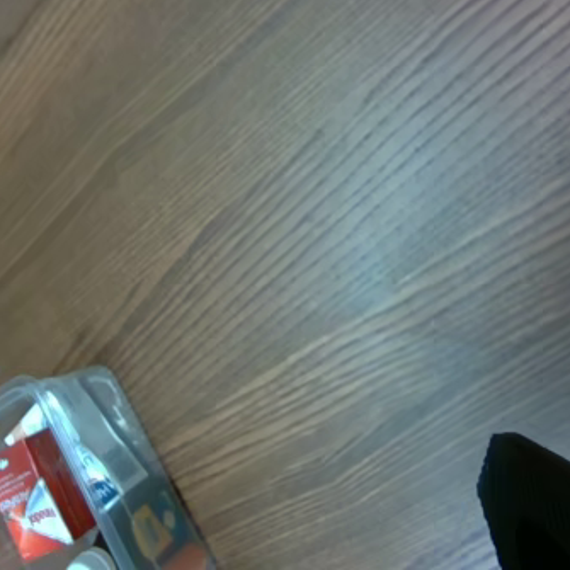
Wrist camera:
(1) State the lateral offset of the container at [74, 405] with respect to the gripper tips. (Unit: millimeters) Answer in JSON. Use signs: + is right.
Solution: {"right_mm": -114}
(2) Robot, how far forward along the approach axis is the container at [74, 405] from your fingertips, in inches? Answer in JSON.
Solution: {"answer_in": 11.3}
